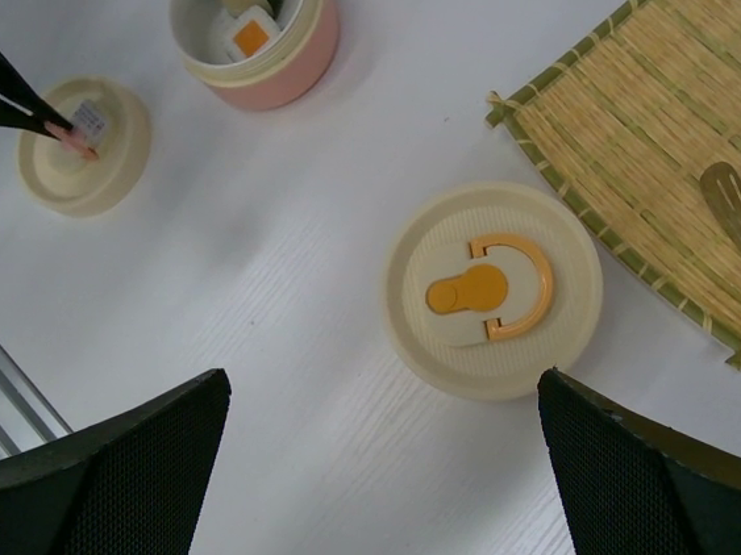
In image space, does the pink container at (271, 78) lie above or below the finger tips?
above
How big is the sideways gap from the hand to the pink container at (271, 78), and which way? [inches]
3 inches left
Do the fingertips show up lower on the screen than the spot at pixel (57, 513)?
no
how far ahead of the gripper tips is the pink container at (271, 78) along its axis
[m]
~0.26 metres
